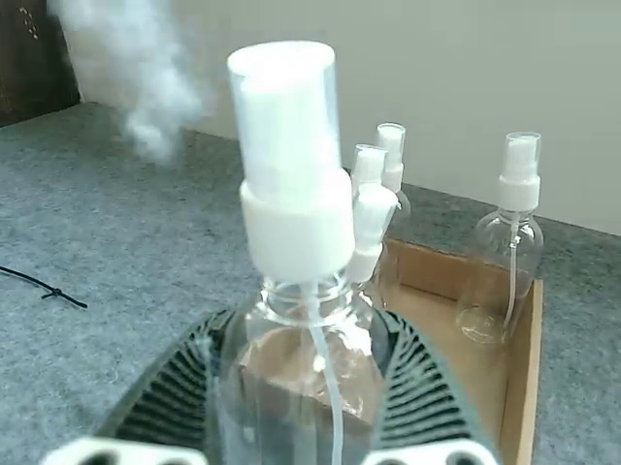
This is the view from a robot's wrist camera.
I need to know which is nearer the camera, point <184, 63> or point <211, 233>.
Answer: Point <211, 233>.
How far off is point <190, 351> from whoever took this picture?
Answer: About 9.9 centimetres.
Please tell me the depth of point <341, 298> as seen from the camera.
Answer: About 10.2 centimetres.
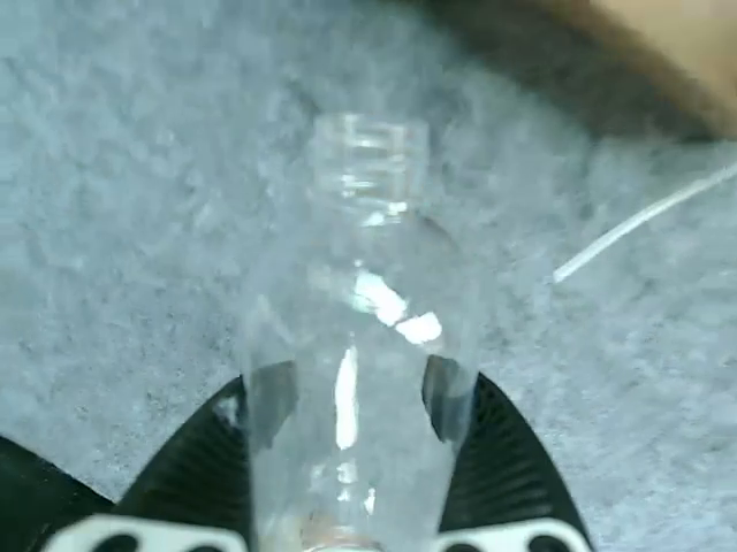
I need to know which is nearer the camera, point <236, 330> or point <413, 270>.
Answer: Point <413, 270>.
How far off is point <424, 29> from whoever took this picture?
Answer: About 14.4 centimetres.
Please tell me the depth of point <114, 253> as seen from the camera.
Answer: About 16.9 centimetres.
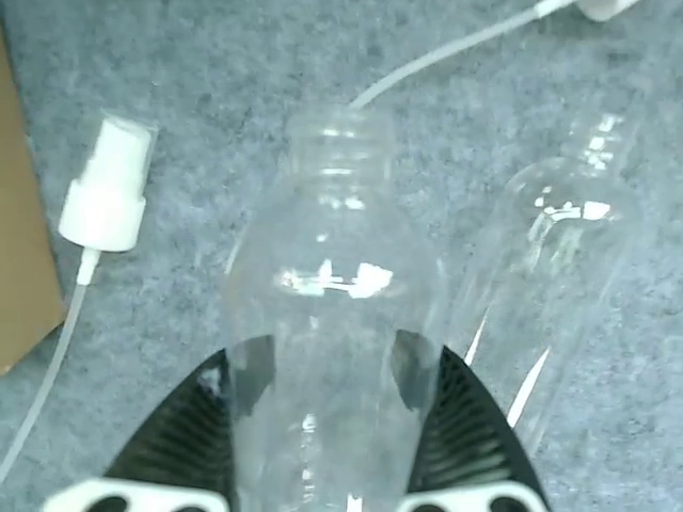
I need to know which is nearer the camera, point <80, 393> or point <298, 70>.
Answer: Point <298, 70>.
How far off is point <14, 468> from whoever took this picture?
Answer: About 19.5 centimetres.
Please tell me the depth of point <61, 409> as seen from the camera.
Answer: About 18.7 centimetres.
